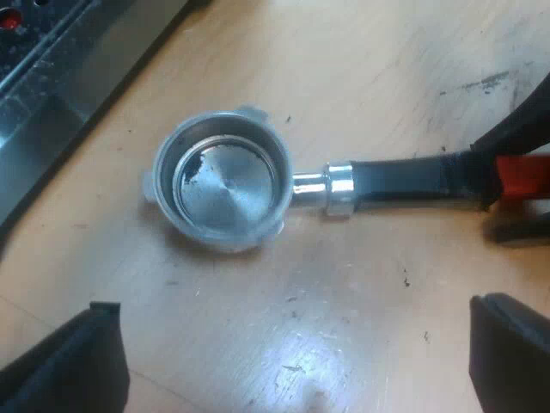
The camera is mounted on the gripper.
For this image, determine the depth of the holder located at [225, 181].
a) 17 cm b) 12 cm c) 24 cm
c
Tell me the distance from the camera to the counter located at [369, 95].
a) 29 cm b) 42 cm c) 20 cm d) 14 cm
a
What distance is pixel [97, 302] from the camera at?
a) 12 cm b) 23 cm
b
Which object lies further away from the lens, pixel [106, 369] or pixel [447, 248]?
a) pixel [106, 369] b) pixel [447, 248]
b
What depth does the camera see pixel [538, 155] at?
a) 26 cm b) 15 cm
a
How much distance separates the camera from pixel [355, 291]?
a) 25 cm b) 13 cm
a
